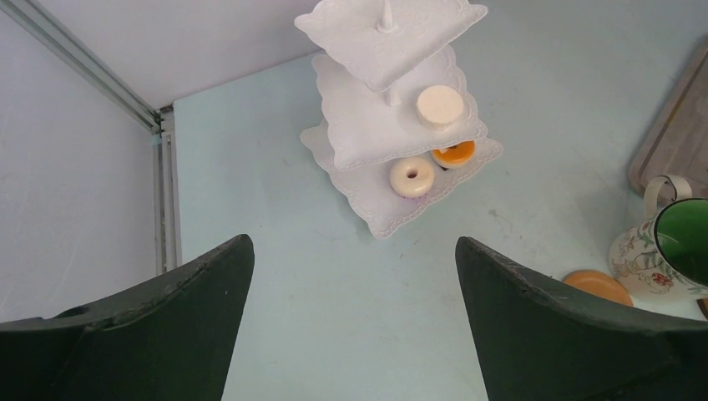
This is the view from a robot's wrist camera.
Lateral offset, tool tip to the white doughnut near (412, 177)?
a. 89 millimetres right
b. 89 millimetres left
a
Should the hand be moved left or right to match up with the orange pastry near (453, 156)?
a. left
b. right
b
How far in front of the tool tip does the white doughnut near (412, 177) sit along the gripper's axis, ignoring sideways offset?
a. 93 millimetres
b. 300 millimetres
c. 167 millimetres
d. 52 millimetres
b
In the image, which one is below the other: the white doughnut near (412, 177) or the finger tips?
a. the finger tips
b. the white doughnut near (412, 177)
a
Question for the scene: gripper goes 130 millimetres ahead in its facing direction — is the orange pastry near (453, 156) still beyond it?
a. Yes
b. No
a
